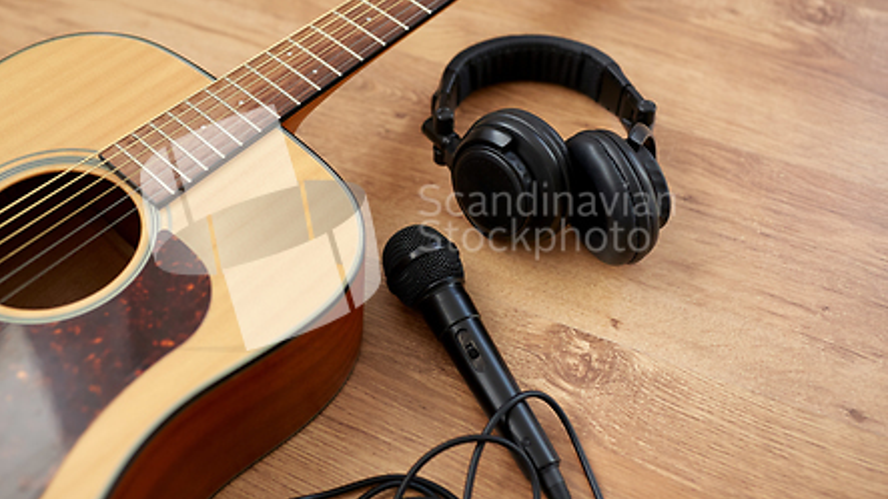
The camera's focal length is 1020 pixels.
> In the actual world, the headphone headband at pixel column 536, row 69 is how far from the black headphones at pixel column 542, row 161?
18.8 cm
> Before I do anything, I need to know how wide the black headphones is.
18.5 cm
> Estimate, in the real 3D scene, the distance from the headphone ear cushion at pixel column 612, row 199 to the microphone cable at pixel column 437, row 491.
22.7 cm
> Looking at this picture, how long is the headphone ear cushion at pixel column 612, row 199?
9.4 cm
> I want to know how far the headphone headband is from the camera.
85.4 cm
